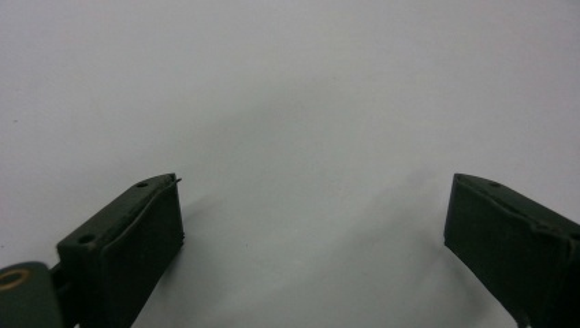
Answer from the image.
Measured from the camera, pixel (x=398, y=168) is 0.12 meters away.
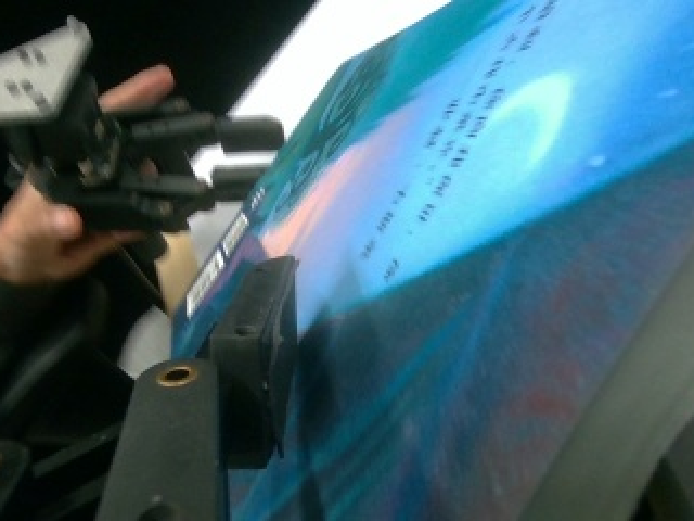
Measured from the camera, pixel (x=37, y=202) is 0.26 meters away.
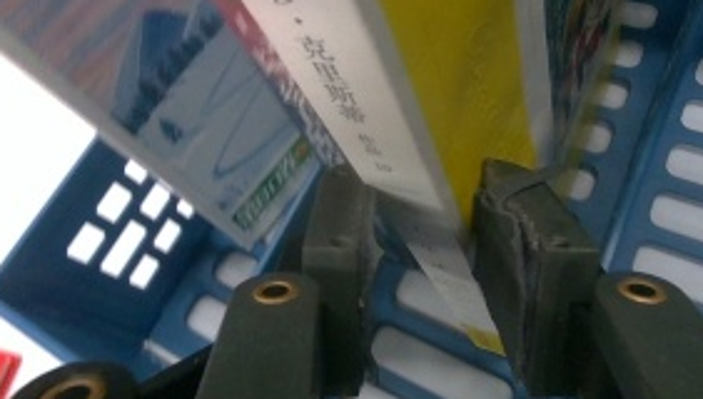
Measured from the camera, pixel (x=33, y=208) is 0.30 meters away.
